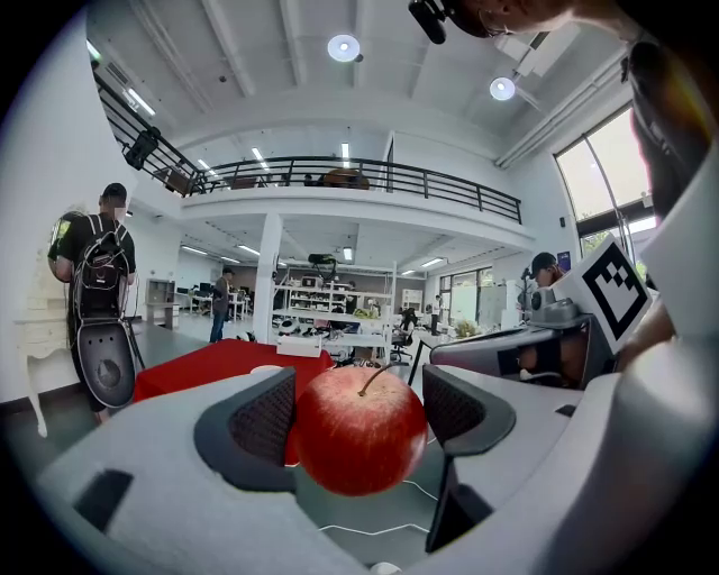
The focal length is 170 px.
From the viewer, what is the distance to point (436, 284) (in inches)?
238.19

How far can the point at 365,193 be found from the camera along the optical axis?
254.2 cm

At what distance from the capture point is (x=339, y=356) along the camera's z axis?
250.5 cm

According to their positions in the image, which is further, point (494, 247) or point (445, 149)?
point (494, 247)

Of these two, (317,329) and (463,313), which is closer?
(317,329)

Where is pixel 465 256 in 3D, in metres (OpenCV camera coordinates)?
(3.488, -0.949, 5.043)

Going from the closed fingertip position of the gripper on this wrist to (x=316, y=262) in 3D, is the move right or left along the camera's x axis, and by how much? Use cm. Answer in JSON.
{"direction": "left", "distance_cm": 69.4}

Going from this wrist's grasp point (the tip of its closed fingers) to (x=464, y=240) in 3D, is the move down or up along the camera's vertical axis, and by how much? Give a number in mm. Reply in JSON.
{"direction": "up", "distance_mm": 1157}

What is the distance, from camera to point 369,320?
8.598 ft

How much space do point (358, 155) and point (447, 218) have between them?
14.613 ft

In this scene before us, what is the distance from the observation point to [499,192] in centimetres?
307.3

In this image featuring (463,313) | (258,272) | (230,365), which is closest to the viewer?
(230,365)

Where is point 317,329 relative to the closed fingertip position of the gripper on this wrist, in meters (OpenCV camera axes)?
(-0.713, 0.681, 2.591)

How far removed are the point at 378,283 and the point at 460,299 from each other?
3246mm

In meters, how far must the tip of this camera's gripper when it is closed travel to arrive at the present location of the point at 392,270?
2.653

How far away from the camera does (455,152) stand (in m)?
3.247

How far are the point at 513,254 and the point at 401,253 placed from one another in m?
3.275

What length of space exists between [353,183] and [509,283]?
4042 mm

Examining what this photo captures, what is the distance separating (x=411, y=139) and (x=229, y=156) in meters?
6.467

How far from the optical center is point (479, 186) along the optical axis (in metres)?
3.018

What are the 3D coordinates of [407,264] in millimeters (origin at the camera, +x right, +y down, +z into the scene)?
(1681, -744, 5896)

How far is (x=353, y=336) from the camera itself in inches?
120.26

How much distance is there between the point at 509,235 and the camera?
9.236ft

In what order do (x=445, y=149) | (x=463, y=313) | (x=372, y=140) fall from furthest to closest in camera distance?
(x=463, y=313), (x=372, y=140), (x=445, y=149)

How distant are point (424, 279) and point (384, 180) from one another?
4258 mm

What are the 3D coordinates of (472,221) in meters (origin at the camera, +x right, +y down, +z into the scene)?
(2.114, -1.199, 2.747)
